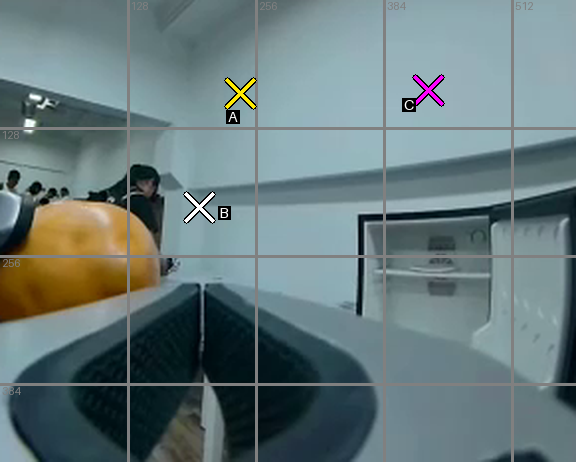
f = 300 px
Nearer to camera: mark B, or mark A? mark A
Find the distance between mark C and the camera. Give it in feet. 4.5
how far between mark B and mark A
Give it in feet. 3.7
